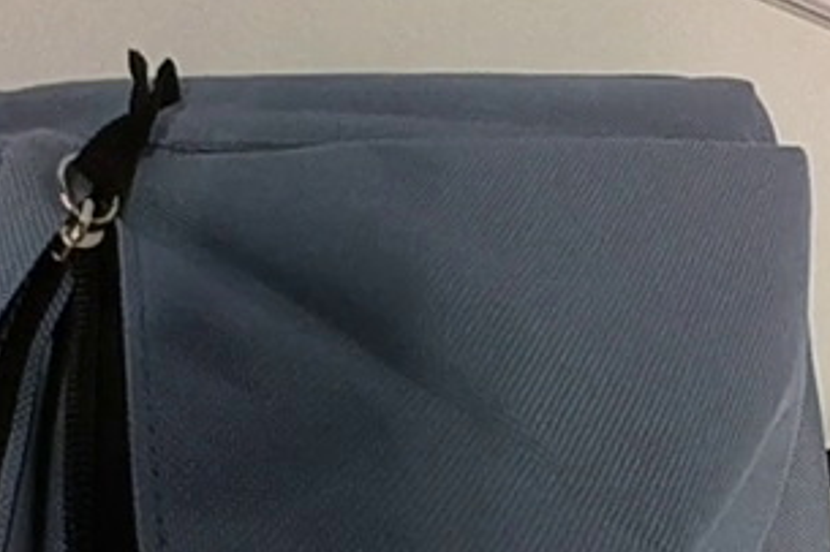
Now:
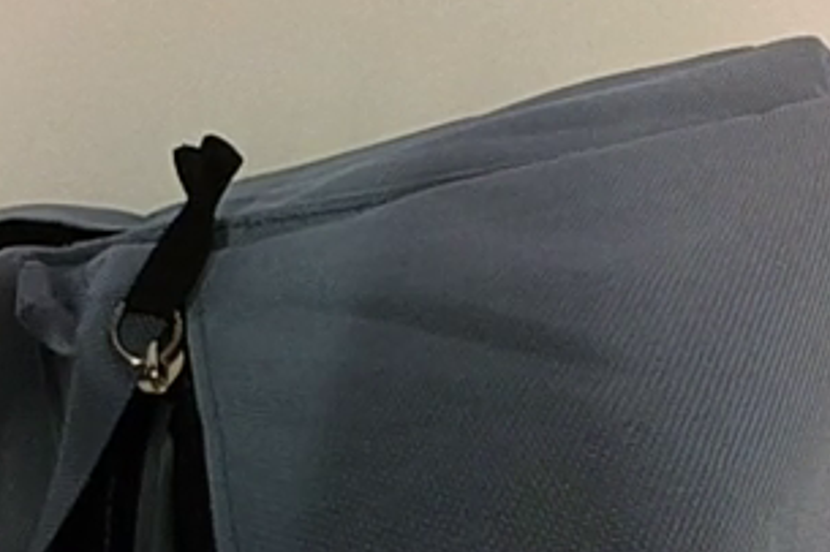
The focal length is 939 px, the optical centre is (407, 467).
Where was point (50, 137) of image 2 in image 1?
out of view
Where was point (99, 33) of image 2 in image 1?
out of view
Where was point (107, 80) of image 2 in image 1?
out of view
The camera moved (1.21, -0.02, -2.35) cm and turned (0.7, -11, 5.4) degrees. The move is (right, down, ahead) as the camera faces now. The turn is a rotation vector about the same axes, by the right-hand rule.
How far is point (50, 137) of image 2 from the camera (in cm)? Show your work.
In image 1: out of view, so can't triangulate
Depth ≈ 39.6 cm
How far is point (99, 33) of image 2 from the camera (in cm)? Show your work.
In image 1: out of view, so can't triangulate
Depth ≈ 41.9 cm
